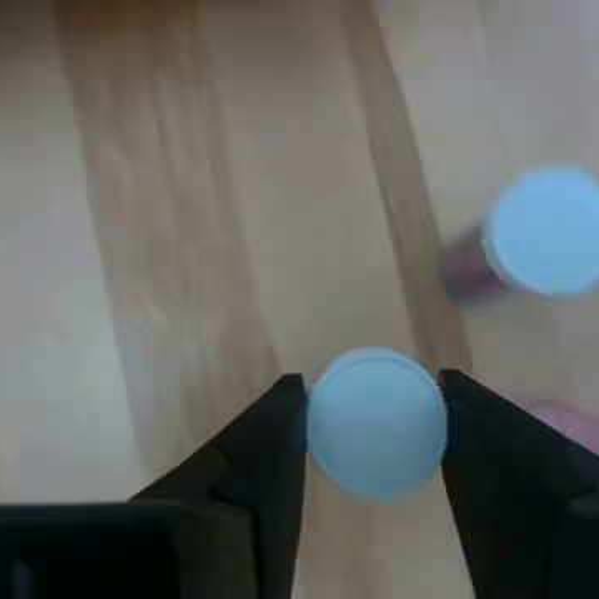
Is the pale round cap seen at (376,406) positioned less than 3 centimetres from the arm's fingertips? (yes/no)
Yes

